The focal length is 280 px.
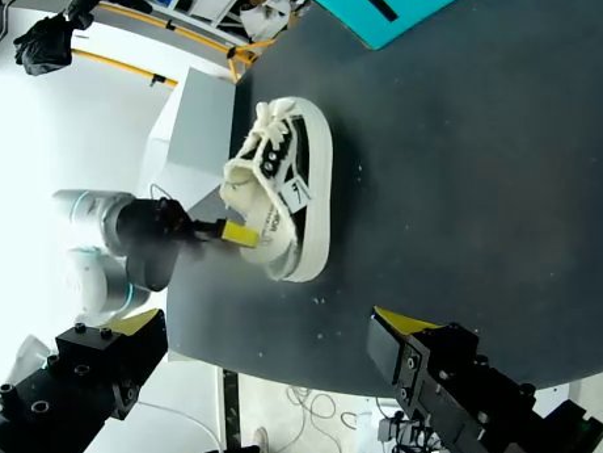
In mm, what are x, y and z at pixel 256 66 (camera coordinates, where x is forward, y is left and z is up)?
(593, 102, 393)

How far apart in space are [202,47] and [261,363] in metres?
2.47

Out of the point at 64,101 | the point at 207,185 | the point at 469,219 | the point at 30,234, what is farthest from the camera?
the point at 64,101

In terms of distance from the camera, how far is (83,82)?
131.3 cm

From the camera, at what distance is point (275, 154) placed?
31.7cm

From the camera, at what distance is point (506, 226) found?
182mm

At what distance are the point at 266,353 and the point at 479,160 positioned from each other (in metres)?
0.36

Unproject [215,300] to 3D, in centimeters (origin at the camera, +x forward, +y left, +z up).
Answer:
(51.4, 16.6, -14.6)

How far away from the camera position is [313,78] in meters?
0.41

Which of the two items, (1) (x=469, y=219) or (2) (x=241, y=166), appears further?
(2) (x=241, y=166)

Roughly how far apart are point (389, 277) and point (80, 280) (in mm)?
394

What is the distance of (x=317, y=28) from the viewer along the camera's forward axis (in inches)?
16.84

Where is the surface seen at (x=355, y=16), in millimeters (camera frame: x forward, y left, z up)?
(263, -75, 253)

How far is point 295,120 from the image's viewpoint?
343mm

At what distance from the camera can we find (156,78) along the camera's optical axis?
126.9 cm

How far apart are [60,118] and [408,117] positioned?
2015mm

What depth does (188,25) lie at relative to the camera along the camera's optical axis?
1790 mm

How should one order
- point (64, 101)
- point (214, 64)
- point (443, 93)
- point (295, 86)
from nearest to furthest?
point (443, 93) < point (295, 86) < point (64, 101) < point (214, 64)

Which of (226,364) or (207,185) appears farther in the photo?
(207,185)

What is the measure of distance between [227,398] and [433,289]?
6.164ft

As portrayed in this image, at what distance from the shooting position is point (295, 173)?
314 millimetres

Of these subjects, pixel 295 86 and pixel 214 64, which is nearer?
pixel 295 86

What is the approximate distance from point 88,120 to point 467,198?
203.5cm
